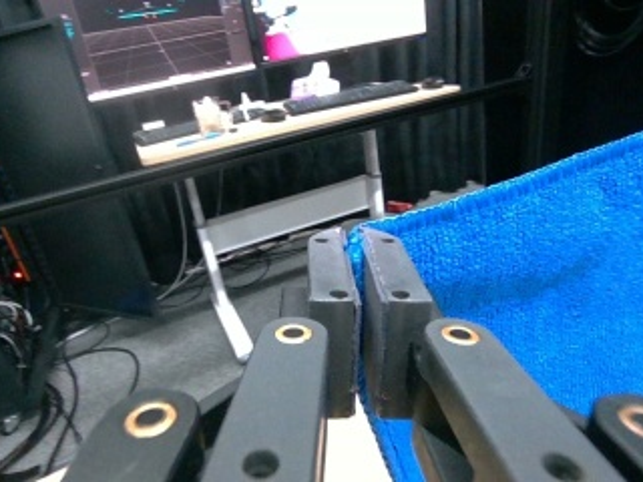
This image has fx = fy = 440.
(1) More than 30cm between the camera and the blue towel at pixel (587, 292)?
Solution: Nope.
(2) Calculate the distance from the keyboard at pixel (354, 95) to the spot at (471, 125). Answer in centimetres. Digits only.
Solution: 135.6
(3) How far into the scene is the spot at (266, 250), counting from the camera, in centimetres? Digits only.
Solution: 216.4
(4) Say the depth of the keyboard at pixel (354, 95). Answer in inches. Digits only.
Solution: 56.1
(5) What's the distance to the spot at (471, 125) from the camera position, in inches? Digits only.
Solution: 99.9
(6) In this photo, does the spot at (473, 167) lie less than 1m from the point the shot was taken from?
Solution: Nope.
